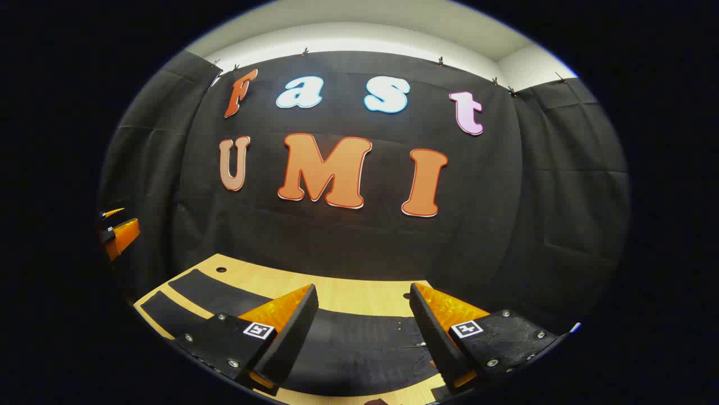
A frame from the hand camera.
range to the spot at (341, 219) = 70.6 cm
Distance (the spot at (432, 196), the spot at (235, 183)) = 89.5 cm
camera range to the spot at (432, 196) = 68.9 cm
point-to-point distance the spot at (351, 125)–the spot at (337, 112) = 9.2 cm
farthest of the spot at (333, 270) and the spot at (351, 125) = The spot at (333, 270)
